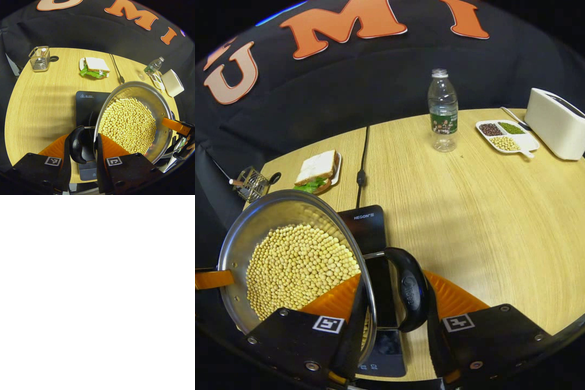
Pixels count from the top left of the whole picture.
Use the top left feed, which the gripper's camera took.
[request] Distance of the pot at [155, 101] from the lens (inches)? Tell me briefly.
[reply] The depth of the pot at [155, 101] is 8.1 in.
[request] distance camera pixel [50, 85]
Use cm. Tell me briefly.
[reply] The depth of pixel [50, 85] is 27.1 cm.
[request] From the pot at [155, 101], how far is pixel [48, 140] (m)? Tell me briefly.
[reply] Going straight from the pot at [155, 101] to pixel [48, 140] covers 0.323 m.
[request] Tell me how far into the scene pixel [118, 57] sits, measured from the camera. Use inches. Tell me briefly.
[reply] Measured from the camera, pixel [118, 57] is 20.6 in away.
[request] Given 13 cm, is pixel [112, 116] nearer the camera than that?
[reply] no
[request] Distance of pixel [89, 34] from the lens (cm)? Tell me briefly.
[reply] Measured from the camera, pixel [89, 34] is 39.9 cm away.
